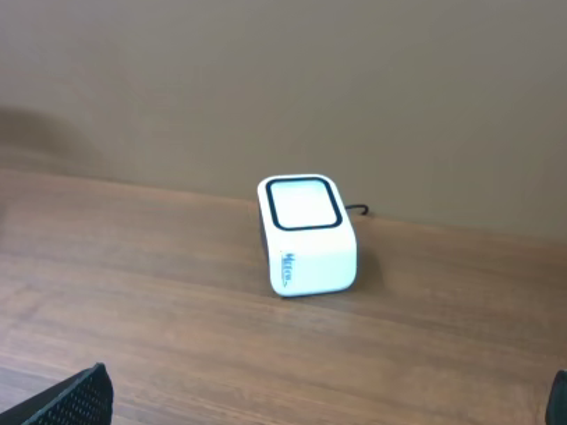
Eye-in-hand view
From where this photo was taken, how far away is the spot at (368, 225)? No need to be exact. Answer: 0.61 m from the camera.
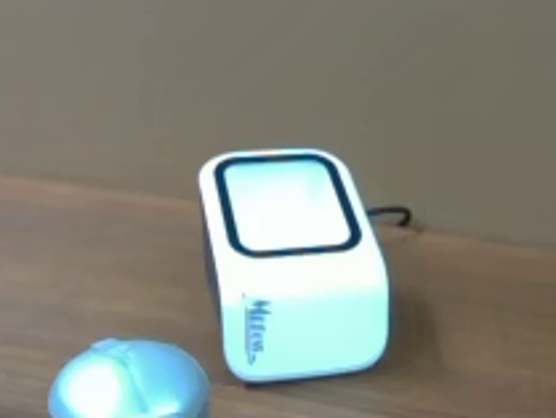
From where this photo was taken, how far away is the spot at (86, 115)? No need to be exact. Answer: 0.69 m from the camera.
